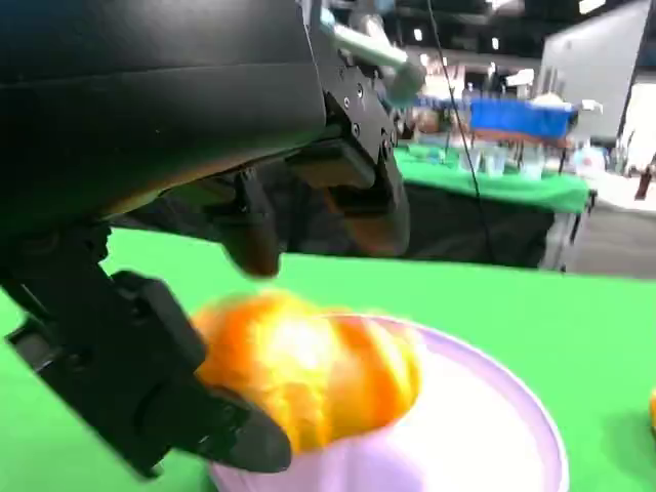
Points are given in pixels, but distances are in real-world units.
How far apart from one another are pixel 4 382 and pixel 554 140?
44.17 inches

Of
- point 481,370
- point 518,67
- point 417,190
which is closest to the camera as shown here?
point 481,370

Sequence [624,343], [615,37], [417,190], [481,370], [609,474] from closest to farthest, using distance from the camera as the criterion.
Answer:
[609,474]
[481,370]
[624,343]
[417,190]
[615,37]

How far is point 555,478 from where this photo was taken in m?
0.19

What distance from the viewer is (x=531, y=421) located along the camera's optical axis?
23.8 cm

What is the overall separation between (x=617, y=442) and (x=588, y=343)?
0.14 m

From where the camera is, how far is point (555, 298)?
47.5 centimetres

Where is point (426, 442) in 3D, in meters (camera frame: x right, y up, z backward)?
(0.054, -0.113, -0.232)

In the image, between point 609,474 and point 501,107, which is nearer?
point 609,474

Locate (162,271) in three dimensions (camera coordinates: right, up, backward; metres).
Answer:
(-0.194, -0.027, -0.457)

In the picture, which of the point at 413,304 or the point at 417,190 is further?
the point at 417,190

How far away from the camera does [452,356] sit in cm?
30.2

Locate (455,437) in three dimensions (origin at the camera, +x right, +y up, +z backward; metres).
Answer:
(0.072, -0.112, -0.237)

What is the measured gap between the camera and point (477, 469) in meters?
0.21

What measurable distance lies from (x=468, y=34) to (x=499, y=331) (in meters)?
5.25

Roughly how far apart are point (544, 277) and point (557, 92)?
1.08m

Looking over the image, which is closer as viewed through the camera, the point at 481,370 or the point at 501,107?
the point at 481,370

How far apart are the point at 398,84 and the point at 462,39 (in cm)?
385.0

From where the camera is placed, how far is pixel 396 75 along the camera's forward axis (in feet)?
5.12

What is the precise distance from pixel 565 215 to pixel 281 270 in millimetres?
770

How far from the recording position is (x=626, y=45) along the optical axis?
1.08m

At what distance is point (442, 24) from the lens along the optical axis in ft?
15.41

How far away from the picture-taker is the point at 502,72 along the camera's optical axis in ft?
15.77
